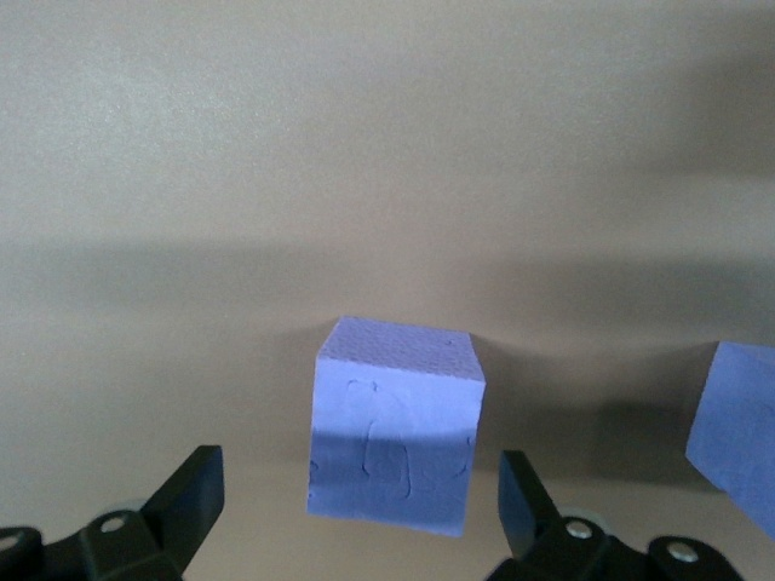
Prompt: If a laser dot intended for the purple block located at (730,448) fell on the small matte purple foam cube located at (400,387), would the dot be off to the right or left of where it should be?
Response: left

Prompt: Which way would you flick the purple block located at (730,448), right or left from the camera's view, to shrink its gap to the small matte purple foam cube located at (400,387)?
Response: left

